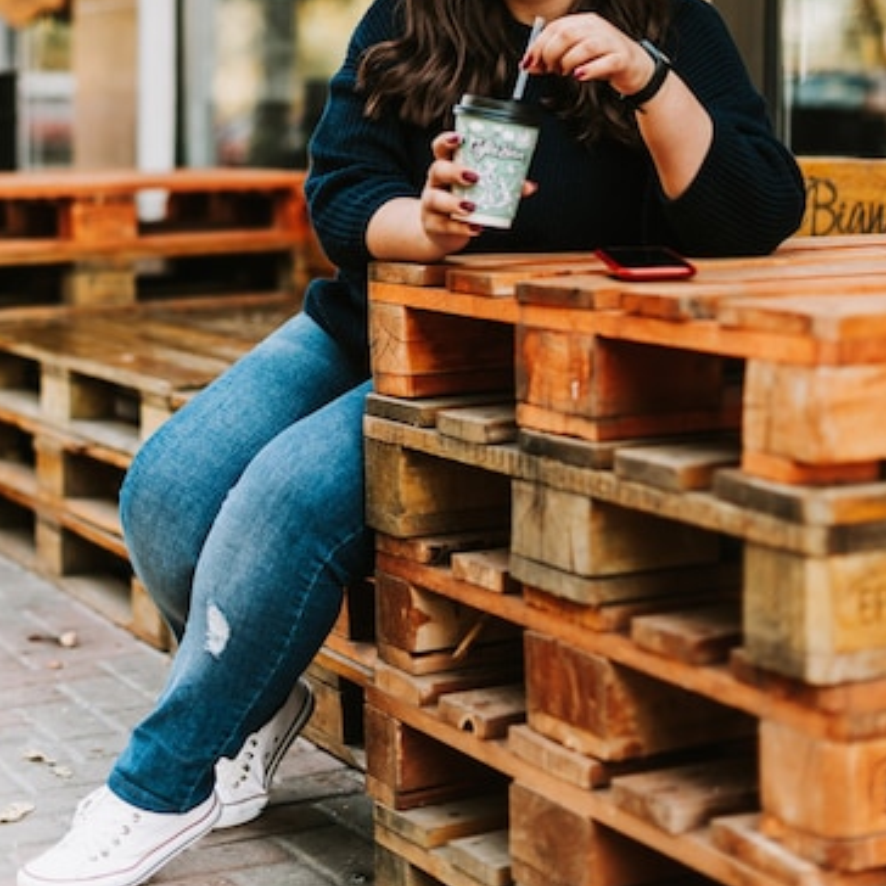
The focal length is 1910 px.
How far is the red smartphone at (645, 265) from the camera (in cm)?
263.9
